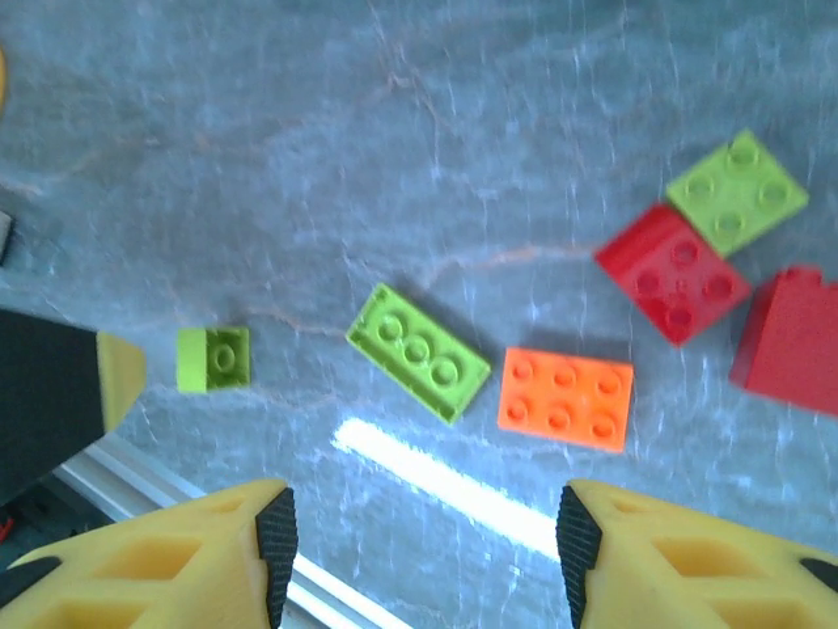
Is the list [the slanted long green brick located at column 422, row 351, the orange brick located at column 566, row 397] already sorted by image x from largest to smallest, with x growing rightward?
no

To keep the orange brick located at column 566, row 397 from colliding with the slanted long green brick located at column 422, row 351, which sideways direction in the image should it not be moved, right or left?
left

